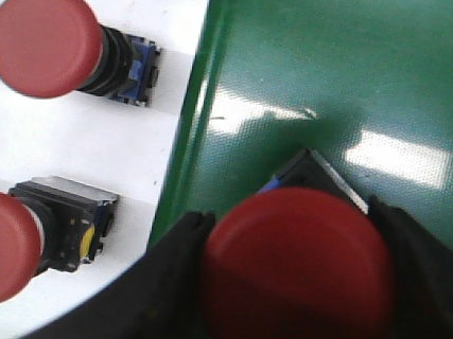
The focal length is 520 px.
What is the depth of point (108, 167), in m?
0.244
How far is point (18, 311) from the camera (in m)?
0.245
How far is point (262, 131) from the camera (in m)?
0.173
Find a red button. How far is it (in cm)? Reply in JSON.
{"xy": [298, 273], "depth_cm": 9.9}
